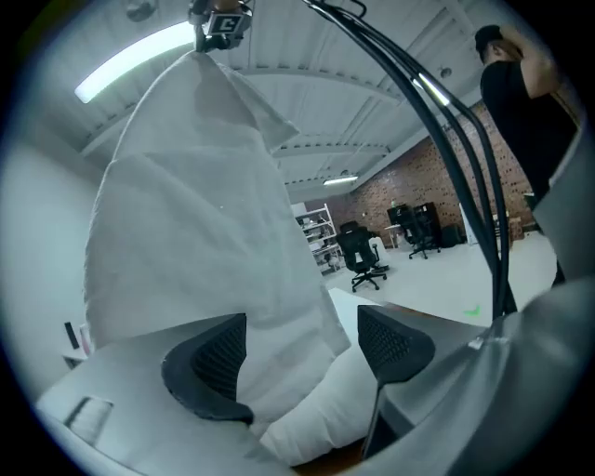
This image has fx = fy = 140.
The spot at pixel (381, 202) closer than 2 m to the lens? no
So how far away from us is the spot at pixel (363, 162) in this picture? Depth: 3.74 m.
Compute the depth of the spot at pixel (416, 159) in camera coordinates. 2.53 m.
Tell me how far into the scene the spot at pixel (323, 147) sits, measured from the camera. Maybe 2.61 m.
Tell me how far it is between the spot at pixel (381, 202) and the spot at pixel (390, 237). ~1.15 m
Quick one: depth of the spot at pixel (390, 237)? Around 4.02 m.
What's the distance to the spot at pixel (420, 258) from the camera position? Its depth is about 2.34 m.
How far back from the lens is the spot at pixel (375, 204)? That's 4.26 m.
